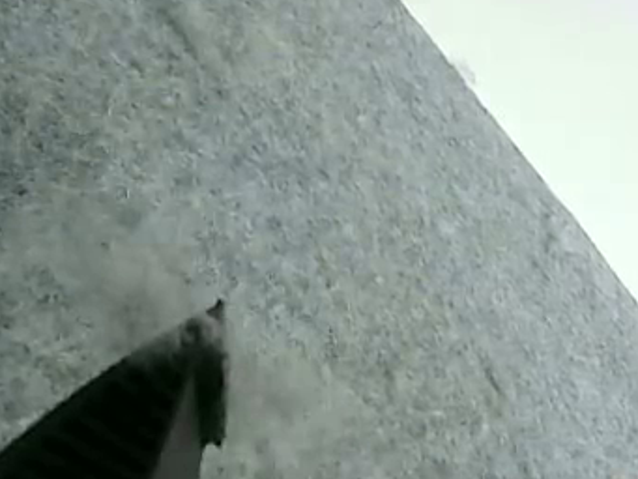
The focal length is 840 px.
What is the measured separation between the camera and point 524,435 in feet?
1.147

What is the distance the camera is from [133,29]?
275 millimetres

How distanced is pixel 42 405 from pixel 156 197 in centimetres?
7.7

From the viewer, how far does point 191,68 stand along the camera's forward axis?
0.289 m

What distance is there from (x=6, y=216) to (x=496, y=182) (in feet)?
0.916

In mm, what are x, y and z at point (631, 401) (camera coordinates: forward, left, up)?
(437, -154, -80)

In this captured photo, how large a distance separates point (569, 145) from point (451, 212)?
11.0cm

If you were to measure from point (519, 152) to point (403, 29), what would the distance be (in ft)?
0.316

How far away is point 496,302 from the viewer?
1.244ft

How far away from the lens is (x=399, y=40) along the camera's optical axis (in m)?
0.417

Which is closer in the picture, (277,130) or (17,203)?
(17,203)

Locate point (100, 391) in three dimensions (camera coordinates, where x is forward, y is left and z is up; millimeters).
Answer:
(116, 30, -21)

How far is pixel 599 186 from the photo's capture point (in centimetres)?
46.6

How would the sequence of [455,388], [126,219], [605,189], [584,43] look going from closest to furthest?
[126,219]
[455,388]
[584,43]
[605,189]

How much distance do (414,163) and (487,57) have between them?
102mm

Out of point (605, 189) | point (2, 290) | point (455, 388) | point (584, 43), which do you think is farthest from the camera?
point (605, 189)

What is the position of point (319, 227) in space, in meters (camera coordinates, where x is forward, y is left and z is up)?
(0.305, 0.000, 0.004)

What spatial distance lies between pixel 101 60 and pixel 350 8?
0.551 ft

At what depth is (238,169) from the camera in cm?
28.5

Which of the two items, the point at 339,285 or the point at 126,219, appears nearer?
the point at 126,219

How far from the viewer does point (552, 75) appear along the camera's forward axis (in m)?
0.440

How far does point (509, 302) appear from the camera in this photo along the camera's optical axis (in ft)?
1.273

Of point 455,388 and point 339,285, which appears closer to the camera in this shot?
point 339,285
